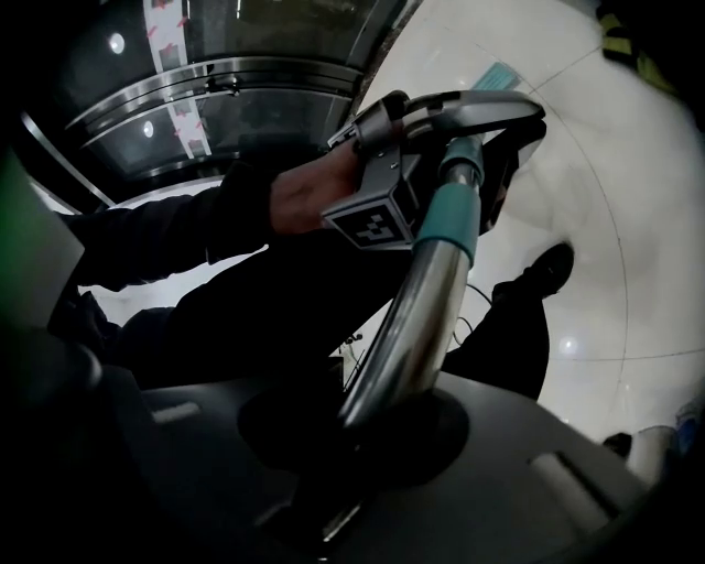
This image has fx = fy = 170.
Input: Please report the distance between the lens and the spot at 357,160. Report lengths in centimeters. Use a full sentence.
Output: Measured from the camera, the spot at 357,160 is 13.2 cm away.
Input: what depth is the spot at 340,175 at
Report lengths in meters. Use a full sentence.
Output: The spot at 340,175 has a depth from the camera of 0.139 m.
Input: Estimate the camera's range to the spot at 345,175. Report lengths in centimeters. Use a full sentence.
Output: In this image, the depth of the spot at 345,175 is roughly 13.9 cm.
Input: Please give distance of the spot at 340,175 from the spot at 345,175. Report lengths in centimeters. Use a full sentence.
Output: The segment joining the spot at 340,175 and the spot at 345,175 has a length of 0.4 cm.
